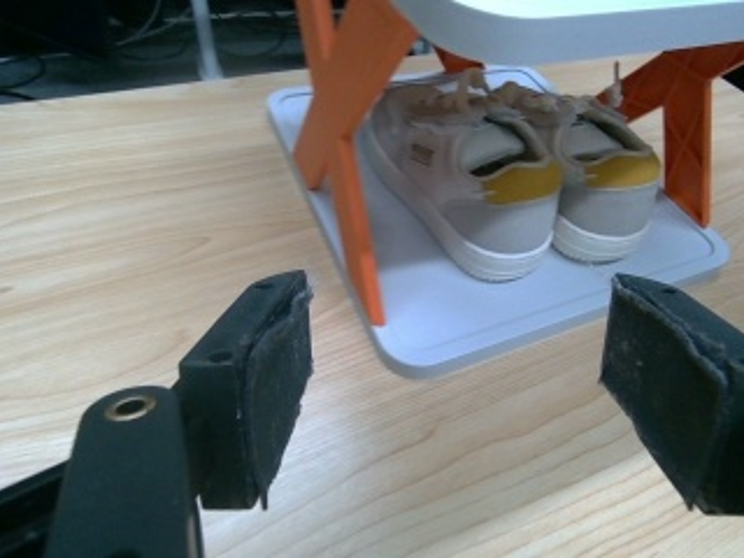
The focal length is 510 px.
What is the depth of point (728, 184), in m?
0.391
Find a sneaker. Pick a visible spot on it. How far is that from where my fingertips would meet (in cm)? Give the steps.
Where the fingertips would meet: pixel (452, 312), depth: about 11.4 cm
Sneaker: pixel (454, 149), depth: about 26.9 cm
Ahead = object depth - fingertip depth = 26.9 - 11.4 = 15.5 cm
Right of the fingertips: about 1.4 cm
Down from the fingertips: about -7.6 cm
Total distance = sqrt(ahead^2 + right^2 + down^2) = sqrt(15.5^2 + 1.4^2 + (-7.6)^2) = 17.3 cm
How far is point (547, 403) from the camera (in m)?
0.248
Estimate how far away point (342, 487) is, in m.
0.212
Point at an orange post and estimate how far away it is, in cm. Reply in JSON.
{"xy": [668, 84], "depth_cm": 33.4}
